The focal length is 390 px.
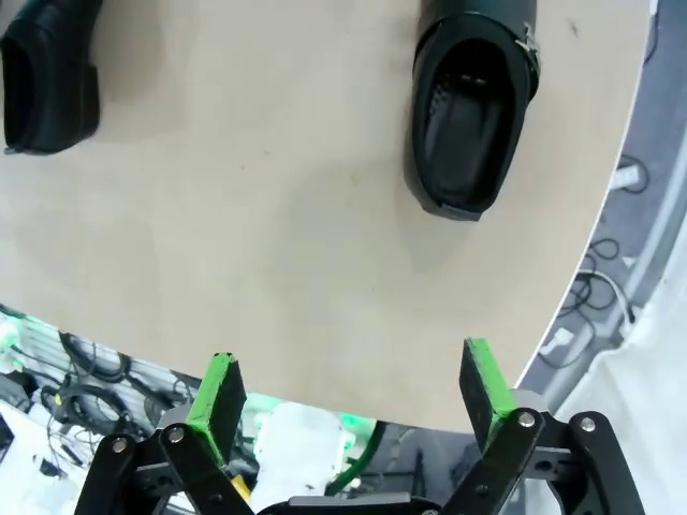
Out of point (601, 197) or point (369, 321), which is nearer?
point (601, 197)

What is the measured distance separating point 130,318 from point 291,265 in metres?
0.232

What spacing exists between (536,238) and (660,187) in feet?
4.273

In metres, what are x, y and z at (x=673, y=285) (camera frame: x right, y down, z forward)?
(1.175, 0.063, 1.030)

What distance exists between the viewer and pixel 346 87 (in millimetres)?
282

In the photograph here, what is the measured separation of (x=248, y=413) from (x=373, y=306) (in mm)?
447

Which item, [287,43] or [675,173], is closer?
[287,43]

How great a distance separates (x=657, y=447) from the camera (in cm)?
86.5

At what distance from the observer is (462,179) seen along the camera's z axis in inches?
9.30

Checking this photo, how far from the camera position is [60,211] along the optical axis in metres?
0.368

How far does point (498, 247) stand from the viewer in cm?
32.7

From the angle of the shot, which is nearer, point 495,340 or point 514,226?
point 514,226

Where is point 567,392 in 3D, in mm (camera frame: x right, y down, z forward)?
(1003, 558, 1494)

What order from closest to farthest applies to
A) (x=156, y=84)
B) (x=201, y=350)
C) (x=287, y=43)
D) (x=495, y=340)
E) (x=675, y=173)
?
(x=287, y=43) < (x=156, y=84) < (x=495, y=340) < (x=201, y=350) < (x=675, y=173)

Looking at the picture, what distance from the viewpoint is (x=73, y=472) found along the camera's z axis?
2.930ft

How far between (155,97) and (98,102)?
71 millimetres

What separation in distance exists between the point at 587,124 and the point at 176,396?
78.5 centimetres

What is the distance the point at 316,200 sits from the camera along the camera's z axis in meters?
0.330

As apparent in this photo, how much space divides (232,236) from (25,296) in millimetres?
397

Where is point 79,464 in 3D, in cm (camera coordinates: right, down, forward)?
(-80.6, 59.6, 87.9)

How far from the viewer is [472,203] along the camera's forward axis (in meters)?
0.222

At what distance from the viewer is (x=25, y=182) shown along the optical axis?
0.356m

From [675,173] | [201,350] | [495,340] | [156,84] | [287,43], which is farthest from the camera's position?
[675,173]
